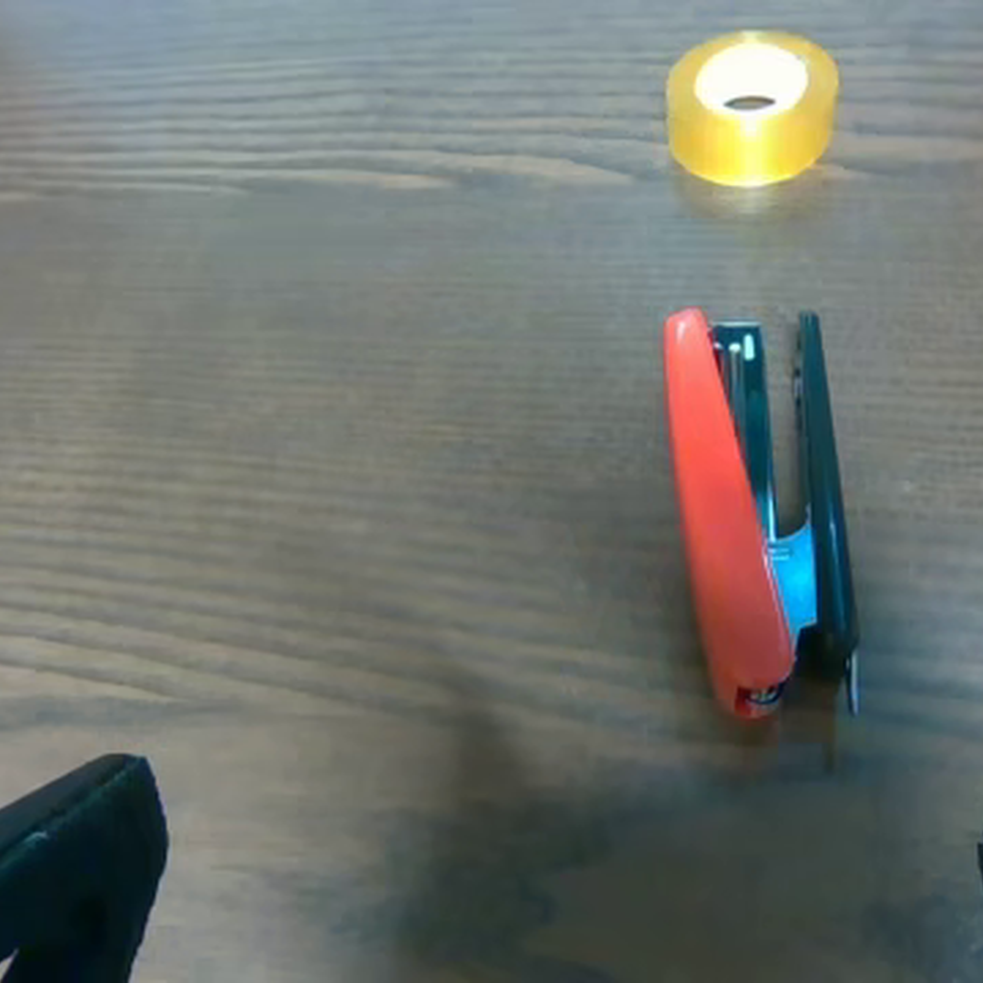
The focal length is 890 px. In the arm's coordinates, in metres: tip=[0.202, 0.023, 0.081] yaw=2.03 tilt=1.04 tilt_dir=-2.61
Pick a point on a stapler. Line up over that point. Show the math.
Stapler: pixel (774, 610)
Spot straight below the gripper: (616, 923)
Error right in the picture: about 0.034 m
Error up in the picture: about 0.053 m
Picture right, in the arm's axes = (cos(yaw), sin(yaw)) = (cos(2.03), sin(2.03)) = (-0.443, 0.896)
Picture up, in the arm's axes = (-sin(yaw), cos(yaw)) = (-0.896, -0.443)
Move = error right * picture right + error up * picture up = 0.034 * (-0.443, 0.896) + 0.053 * (-0.896, -0.443) = (-0.063, 0.007) m
Target = tip + move = (0.202, 0.023) + (-0.063, 0.007) = (0.139, 0.030) m
Length of the move = sqrt((-0.063)^2 + 0.007^2) = 0.063 m
Already lined up (within 0.02 m)? 0.063 >= 0.02, so no
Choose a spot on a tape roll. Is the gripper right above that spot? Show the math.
Tape roll: pixel (757, 80)
Spot straight below the gripper: (616, 923)
Error right in the picture: about 0.050 m
Error up in the picture: about 0.236 m
Picture right, in the arm's axes = (cos(yaw), sin(yaw)) = (cos(2.03), sin(2.03)) = (-0.443, 0.896)
Picture up, in the arm's axes = (-sin(yaw), cos(yaw)) = (-0.896, -0.443)
Move = error right * picture right + error up * picture up = 0.050 * (-0.443, 0.896) + 0.236 * (-0.896, -0.443) = (-0.234, -0.060) m
Target = tip + move = (0.202, 0.023) + (-0.234, -0.060) = (-0.032, -0.037) m
Length of the move = sqrt((-0.234)^2 + (-0.060)^2) = 0.242 m
Lined up (within 0.02 m)? 0.242 >= 0.02, so no
